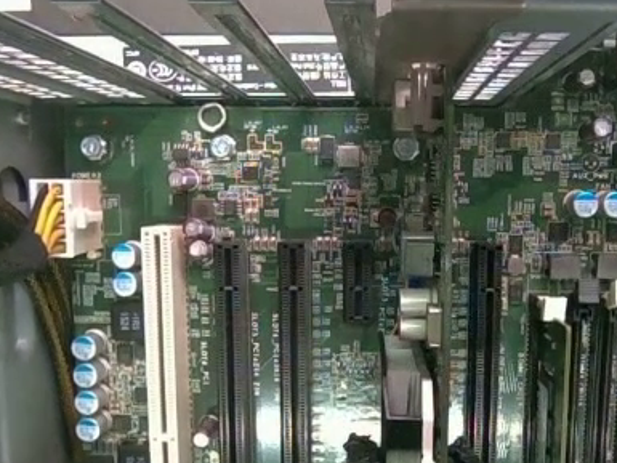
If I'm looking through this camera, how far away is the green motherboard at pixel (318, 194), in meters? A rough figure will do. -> 0.21 m.
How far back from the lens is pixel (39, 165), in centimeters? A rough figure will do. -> Pixel (39, 165) sits about 21 cm away.
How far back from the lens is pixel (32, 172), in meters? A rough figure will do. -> 0.21 m or so.
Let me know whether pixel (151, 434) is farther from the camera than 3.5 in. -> Yes
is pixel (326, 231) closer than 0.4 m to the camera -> Yes
